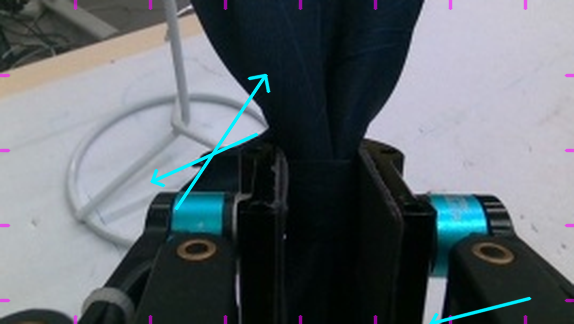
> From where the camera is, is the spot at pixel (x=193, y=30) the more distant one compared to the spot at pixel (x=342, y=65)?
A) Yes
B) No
A
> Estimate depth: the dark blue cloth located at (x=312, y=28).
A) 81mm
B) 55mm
A
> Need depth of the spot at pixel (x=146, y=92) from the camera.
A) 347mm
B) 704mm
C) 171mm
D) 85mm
A
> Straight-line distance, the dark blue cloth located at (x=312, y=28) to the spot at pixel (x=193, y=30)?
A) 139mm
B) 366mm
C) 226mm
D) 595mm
B
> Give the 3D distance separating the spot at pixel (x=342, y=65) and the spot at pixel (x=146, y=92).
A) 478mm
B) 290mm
B
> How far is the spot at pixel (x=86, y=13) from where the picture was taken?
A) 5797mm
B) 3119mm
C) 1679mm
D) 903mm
C
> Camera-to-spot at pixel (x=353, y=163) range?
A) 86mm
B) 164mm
A
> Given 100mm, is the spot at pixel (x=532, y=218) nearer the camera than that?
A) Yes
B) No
B
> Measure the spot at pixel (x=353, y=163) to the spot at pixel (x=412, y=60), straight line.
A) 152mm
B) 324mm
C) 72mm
B
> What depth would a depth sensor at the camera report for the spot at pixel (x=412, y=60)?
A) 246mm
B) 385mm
B
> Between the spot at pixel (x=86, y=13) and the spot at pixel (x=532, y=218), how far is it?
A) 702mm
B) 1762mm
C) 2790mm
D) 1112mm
B
